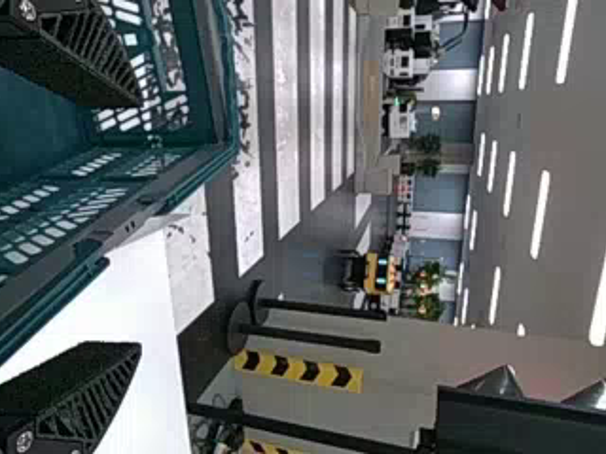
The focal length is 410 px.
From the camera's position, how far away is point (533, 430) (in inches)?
56.76

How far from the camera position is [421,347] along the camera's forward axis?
2684 mm

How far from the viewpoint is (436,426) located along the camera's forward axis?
1533 mm

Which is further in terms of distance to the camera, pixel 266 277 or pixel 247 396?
pixel 266 277

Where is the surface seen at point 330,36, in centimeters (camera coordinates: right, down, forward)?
(28.7, -200.9, 430.9)

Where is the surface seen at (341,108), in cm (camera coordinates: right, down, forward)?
(47.4, -145.9, 505.3)

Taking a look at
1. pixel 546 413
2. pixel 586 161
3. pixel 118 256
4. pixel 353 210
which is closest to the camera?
pixel 118 256

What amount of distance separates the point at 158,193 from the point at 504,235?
8.605 m

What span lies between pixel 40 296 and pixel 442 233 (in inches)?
592.12

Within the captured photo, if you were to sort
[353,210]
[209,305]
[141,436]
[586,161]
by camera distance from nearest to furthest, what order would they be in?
[141,436], [209,305], [586,161], [353,210]

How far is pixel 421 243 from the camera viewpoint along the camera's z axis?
1466.3cm

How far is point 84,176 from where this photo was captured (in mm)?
320

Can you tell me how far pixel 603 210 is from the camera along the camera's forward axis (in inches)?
151.28

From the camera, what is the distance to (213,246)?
7.228ft

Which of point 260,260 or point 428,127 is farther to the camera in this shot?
point 428,127

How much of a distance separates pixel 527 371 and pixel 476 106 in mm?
12320

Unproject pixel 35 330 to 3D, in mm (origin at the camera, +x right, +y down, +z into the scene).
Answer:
(-120, 46, 180)

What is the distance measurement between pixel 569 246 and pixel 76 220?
536.2cm

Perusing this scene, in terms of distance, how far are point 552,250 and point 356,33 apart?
12.722 feet

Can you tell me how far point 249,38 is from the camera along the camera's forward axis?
243.4 centimetres

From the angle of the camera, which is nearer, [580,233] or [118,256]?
[118,256]

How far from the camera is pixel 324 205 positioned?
4.640 meters

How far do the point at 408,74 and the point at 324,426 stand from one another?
7504 mm
